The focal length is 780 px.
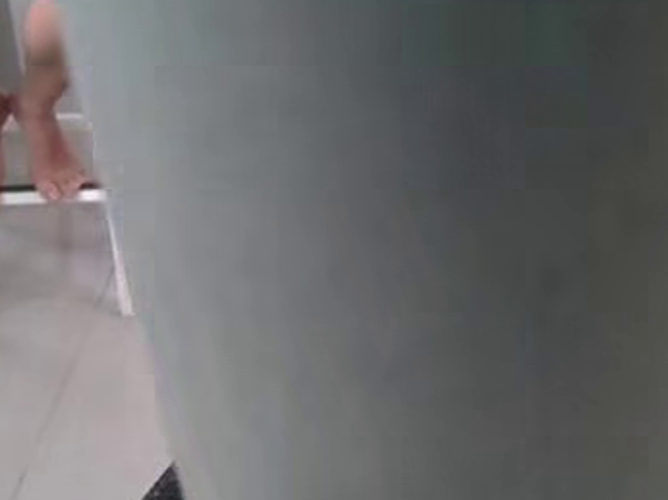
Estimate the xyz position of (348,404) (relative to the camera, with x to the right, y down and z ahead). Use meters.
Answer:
(0.001, 0.011, 0.054)

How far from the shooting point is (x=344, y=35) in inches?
1.82

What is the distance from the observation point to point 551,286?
0.05 meters

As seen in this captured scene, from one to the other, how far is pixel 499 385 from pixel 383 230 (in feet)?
0.04

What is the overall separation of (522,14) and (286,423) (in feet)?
0.10

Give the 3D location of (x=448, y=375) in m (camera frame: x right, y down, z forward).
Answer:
(0.008, 0.008, 0.051)

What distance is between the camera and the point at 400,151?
0.05 metres

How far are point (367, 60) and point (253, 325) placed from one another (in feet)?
0.07

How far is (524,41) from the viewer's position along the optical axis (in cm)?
4.4

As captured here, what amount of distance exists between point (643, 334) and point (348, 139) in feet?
0.07

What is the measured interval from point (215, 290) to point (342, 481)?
0.02 meters

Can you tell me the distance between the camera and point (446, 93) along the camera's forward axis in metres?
0.05

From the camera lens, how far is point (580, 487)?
0.175 feet

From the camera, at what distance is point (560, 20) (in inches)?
1.71

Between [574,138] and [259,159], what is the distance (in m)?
0.02

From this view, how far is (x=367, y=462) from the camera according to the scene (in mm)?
55

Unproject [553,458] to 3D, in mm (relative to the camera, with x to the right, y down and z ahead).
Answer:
(15, 14, 53)

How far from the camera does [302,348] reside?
5.3 centimetres
